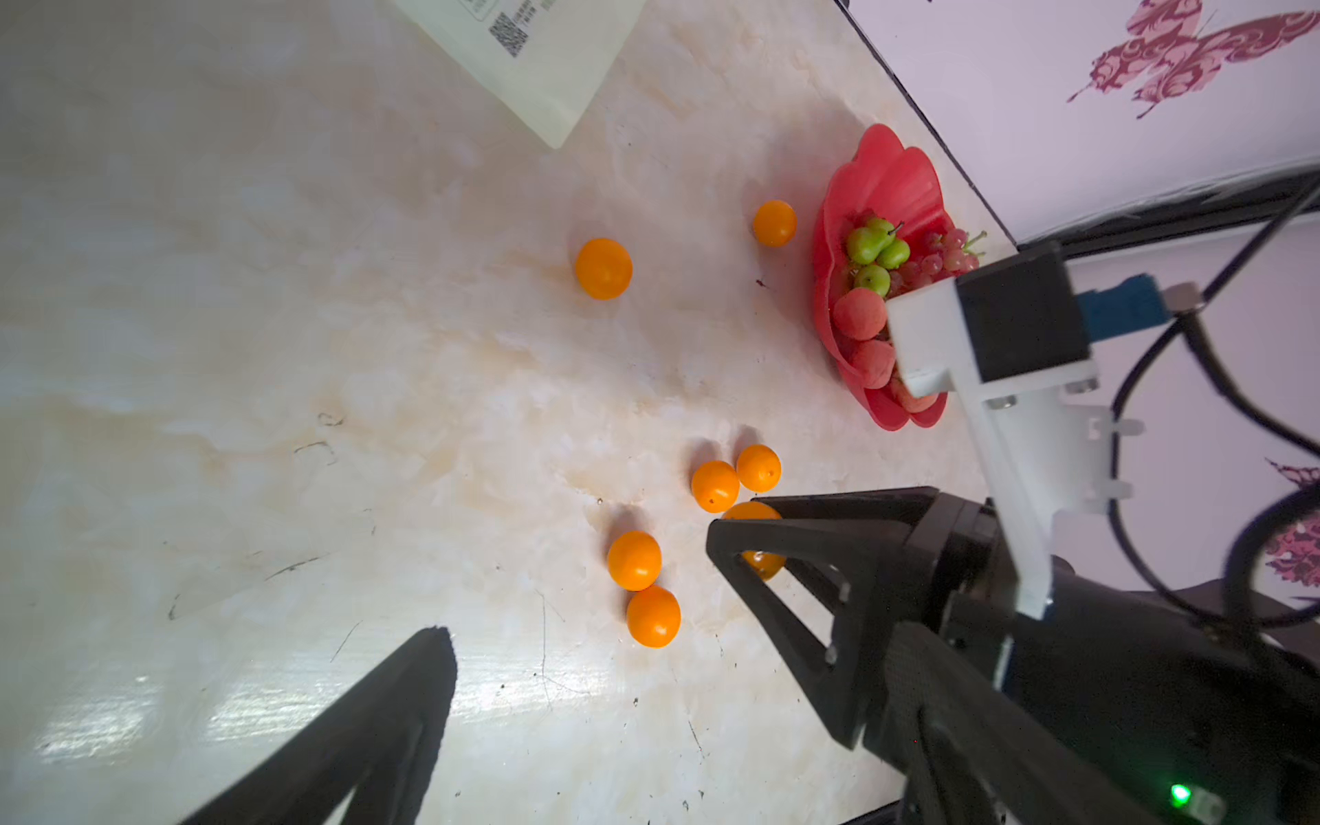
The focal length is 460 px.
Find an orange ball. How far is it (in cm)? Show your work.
Location: (653, 608)
Opposite edges: (627, 617), (680, 617)
Apparent size = 680 - 627 = 53 px
Real size ≈ 3.2 cm
Distance from the camera = focal length * real size / apparent size = 460 * 3.2 / 53 = 27.8 cm
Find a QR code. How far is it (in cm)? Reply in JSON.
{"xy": [511, 36], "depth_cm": 24.2}
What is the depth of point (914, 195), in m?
0.453
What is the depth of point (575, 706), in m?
0.271
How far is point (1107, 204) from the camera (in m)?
0.693
